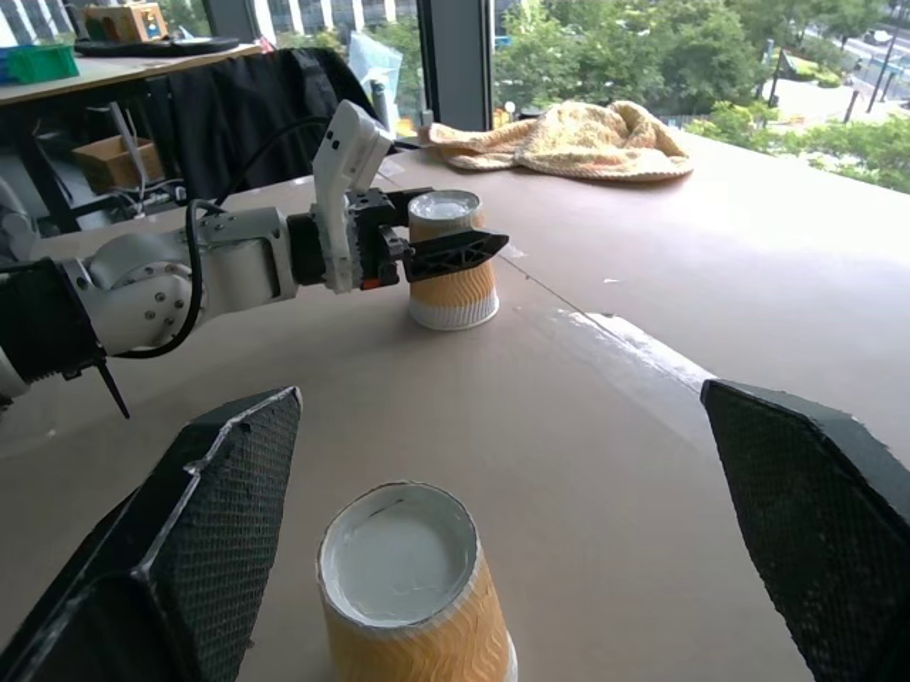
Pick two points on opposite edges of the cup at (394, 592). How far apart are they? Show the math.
Actual span ~ 5.3 cm
Edges: (322, 606), (489, 575)
Span in pixels = sqrt((489 - 322)**2 + (606 - 575)**2) = 170 px
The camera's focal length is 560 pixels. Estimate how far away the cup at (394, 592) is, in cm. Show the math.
Distance = focal length * actual span / span in pixels = 560 * 5.3 / 170 = 17.5 cm
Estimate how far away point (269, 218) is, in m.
0.339
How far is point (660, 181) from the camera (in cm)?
60.6
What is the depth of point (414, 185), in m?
0.657
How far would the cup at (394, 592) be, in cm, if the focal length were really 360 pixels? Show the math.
Distance = focal length * actual span / span in pixels = 360 * 5.3 / 170 = 11.2 cm
